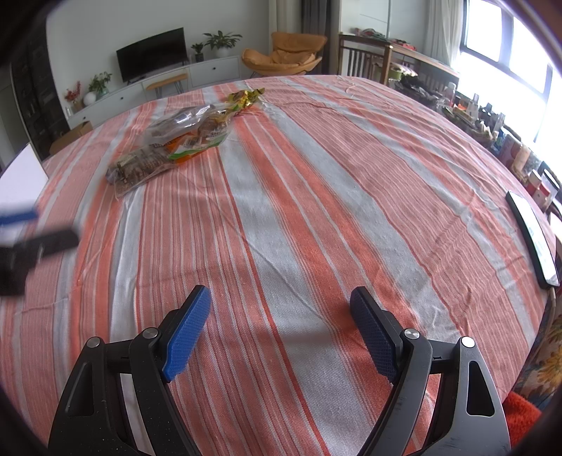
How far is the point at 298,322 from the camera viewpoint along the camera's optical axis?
109mm

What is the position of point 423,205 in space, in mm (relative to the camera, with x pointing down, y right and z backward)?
(-24, 133, -164)

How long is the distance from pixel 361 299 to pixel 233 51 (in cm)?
288.6

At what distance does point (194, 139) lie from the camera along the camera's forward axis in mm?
214

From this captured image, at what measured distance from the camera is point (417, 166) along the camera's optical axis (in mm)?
203

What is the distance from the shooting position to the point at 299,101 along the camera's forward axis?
0.321 m

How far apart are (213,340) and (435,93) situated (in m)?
1.079

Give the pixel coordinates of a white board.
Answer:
(21, 179)

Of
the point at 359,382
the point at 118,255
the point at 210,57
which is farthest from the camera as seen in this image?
the point at 210,57

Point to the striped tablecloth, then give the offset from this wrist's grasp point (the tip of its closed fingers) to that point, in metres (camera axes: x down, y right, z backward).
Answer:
(299, 210), offset (-0.051, 0.014, -0.030)

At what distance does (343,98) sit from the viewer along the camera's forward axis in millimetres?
343

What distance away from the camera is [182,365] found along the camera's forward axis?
6.7cm

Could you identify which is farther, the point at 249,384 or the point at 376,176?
the point at 376,176

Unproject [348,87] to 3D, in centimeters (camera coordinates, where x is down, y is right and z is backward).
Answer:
(-33.9, 16.5, -40.9)

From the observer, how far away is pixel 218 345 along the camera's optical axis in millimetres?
101

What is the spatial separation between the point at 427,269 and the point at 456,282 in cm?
2.9

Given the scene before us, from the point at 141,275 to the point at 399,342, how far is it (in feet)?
0.503

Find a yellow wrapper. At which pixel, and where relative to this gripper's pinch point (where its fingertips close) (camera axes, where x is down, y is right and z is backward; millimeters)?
(244, 98), offset (-247, -55, -165)

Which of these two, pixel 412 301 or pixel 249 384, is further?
pixel 412 301

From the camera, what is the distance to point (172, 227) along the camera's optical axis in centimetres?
15.2
